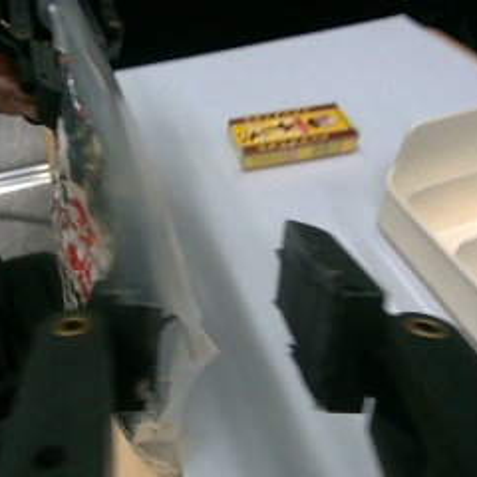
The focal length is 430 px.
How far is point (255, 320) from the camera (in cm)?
32.4
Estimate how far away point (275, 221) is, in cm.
38.8
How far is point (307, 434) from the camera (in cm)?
27.0
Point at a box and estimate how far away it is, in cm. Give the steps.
Pixel: (287, 136)
Edges: (235, 145), (351, 125)
Apparent size = √((351 - 235)² + (145 - 125)²) = 118 px
Real size ≈ 12.0 cm
Depth = focal length · real size / apparent size = 430 · 12.0 / 118 = 43.7 cm
